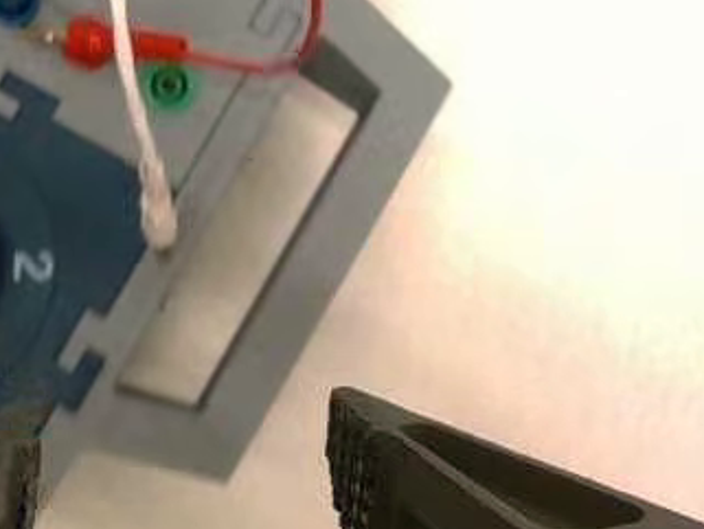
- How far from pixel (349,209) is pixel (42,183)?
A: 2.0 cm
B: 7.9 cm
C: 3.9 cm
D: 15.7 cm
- B
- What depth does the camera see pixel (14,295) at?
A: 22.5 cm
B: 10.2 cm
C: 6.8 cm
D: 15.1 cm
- A
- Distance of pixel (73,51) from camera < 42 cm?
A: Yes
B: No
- A
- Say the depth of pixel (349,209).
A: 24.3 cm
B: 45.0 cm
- A
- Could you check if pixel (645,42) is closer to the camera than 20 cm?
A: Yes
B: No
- B
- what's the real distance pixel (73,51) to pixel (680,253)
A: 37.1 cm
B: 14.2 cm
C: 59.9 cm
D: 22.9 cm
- D
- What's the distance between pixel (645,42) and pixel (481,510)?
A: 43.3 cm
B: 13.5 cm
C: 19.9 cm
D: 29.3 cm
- D
